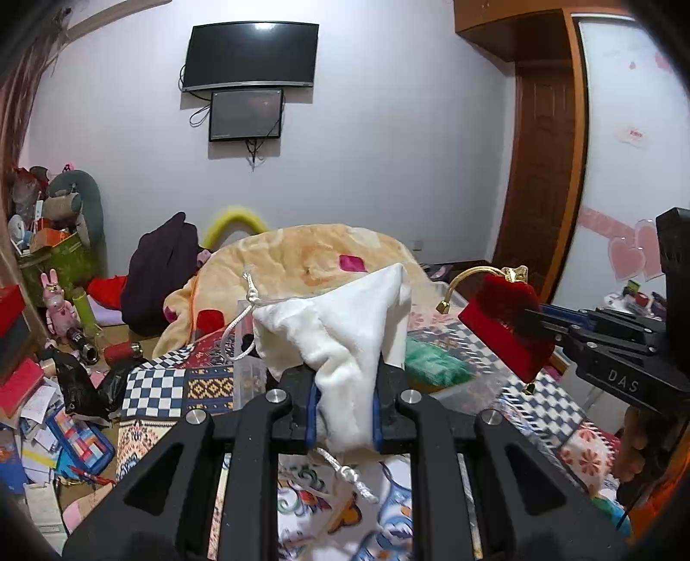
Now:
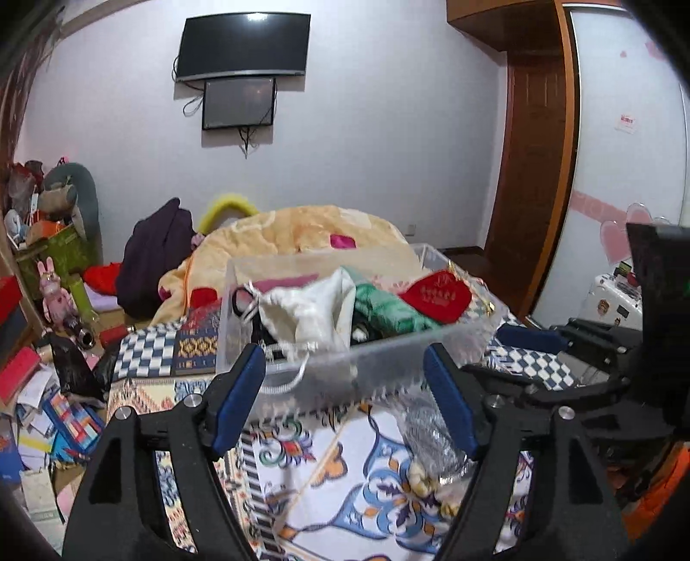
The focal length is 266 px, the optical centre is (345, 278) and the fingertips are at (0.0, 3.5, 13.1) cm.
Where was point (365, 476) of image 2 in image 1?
[379, 523]
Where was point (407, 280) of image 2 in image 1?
[421, 312]
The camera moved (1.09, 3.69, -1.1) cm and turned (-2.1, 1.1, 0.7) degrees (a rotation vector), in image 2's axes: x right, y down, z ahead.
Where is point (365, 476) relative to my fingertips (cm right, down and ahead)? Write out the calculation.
Same point in image 1: (379, 523)
Lens distortion: too large to triangulate
Depth ≈ 15.6 cm
Right of the camera ≈ 1.5 cm
Down from the camera ≈ 14.6 cm
Offset = (right, down, depth) - fingertips = (1.5, 14.6, 15.6) - (0.0, 3.5, 13.1) = (1.5, 11.1, 2.5) cm
Between the fingers? no
